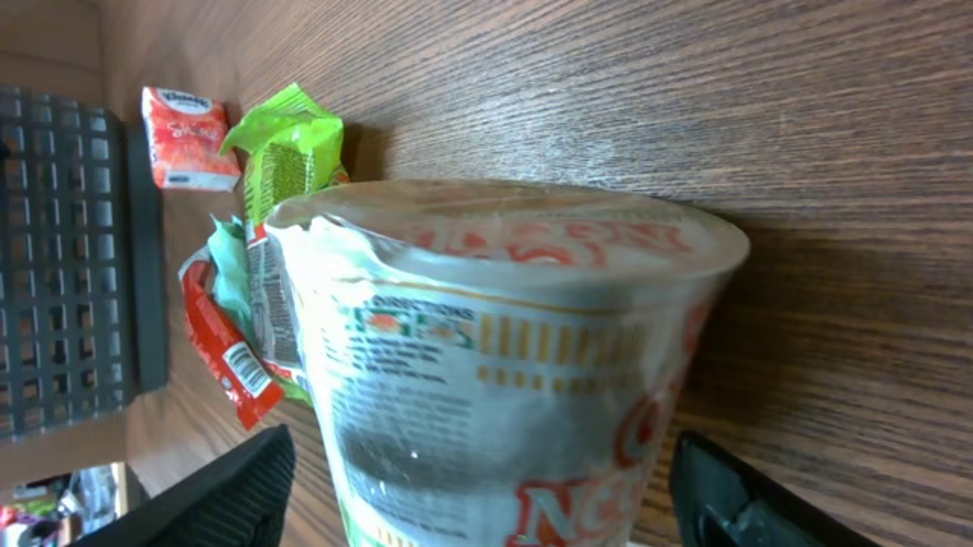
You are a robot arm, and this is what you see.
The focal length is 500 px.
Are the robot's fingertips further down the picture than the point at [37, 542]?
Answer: Nope.
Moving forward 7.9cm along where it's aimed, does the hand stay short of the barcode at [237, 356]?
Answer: Yep.
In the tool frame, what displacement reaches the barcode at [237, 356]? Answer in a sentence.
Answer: Move the gripper 14.1cm to the left, 8.9cm down and 16.3cm forward.
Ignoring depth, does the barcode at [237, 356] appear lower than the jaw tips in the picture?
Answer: Nope.
